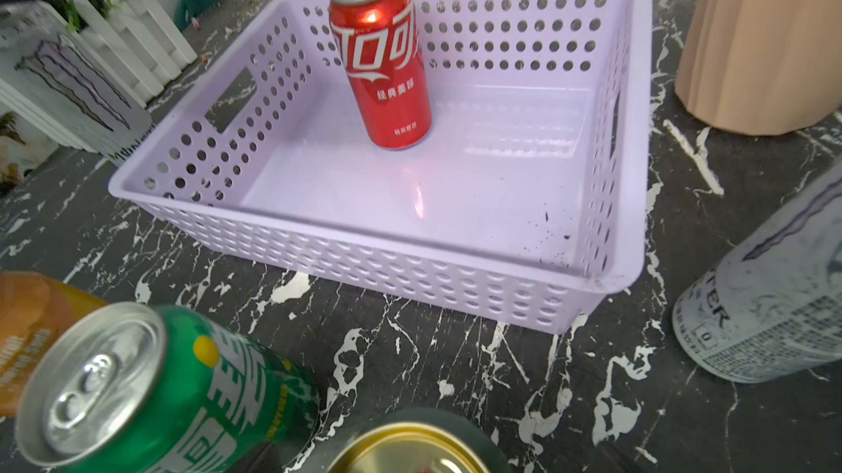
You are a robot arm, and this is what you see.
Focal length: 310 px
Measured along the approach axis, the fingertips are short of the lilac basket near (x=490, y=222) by 18.4 cm.
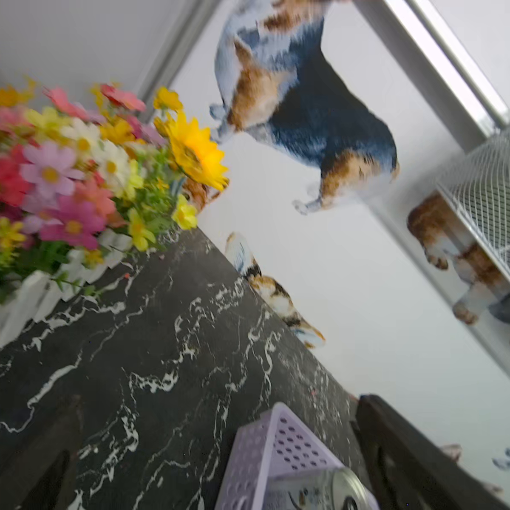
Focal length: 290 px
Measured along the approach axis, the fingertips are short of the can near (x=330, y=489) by 6.6 cm.
